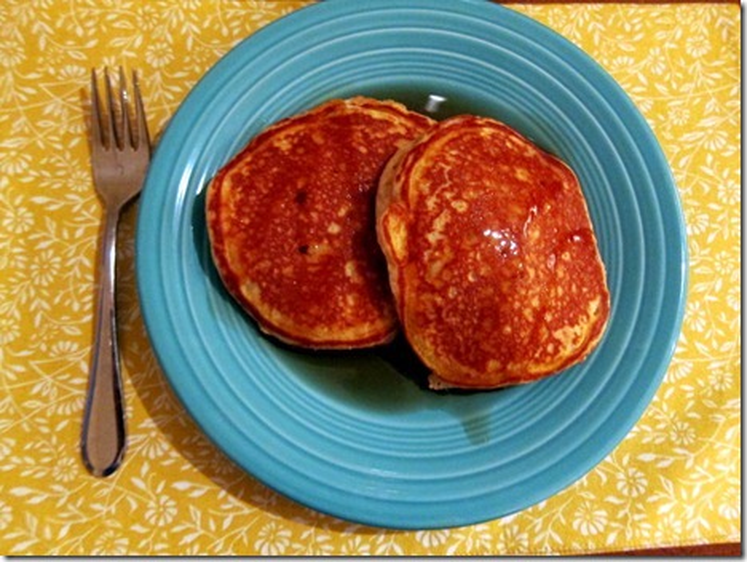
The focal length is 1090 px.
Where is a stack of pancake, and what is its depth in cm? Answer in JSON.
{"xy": [411, 241], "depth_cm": 47.3}
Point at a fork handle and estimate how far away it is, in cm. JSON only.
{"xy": [104, 369], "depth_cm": 50.1}
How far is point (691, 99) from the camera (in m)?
0.574
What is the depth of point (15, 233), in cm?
52.3
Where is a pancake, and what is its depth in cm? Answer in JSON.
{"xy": [489, 256], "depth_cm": 47.3}
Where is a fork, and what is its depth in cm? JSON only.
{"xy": [114, 195], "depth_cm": 52.4}
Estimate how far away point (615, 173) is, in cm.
52.5
